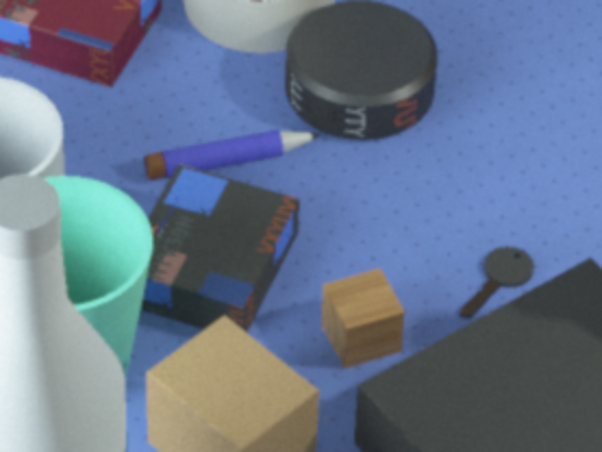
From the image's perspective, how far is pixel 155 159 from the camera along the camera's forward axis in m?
1.482

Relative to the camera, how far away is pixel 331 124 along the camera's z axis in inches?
59.29

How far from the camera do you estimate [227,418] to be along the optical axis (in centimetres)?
131.1

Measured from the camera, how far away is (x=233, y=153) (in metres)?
1.490

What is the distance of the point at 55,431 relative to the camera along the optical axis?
1126mm

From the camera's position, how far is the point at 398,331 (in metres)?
1.400

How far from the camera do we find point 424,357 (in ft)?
4.429

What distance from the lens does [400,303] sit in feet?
4.714
